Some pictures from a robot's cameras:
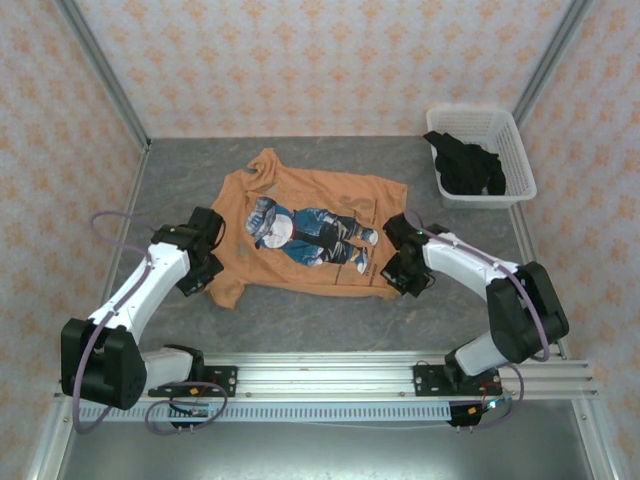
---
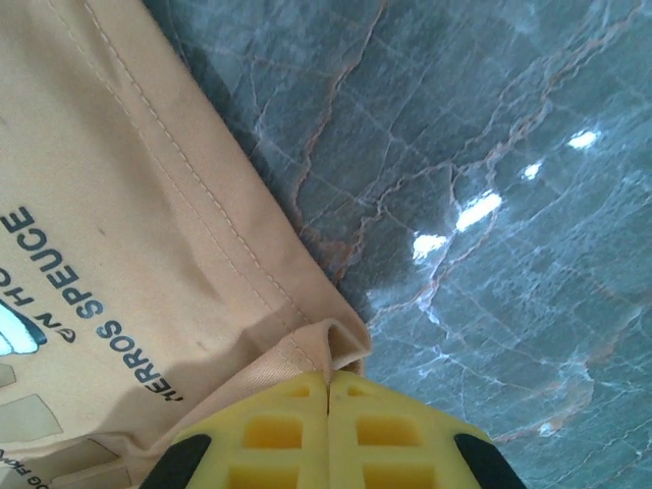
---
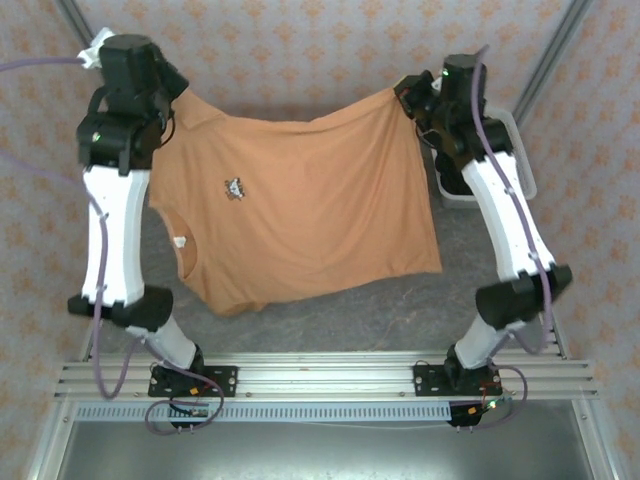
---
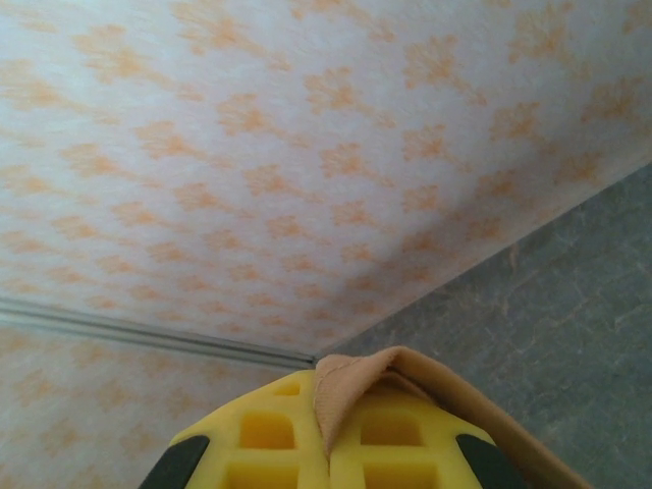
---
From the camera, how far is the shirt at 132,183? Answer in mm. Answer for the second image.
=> 95 mm.
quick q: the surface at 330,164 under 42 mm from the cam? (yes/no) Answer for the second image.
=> No.
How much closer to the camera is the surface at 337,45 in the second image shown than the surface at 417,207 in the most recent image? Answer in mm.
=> 443 mm.
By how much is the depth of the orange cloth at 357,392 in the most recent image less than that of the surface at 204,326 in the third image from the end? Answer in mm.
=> 39 mm.
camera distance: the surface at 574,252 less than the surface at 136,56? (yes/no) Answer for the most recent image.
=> No.
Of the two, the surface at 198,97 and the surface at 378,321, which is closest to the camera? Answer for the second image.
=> The surface at 198,97.
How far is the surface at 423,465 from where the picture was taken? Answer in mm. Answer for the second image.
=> 57 mm.
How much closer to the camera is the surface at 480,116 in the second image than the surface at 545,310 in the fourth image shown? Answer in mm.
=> 412 mm.
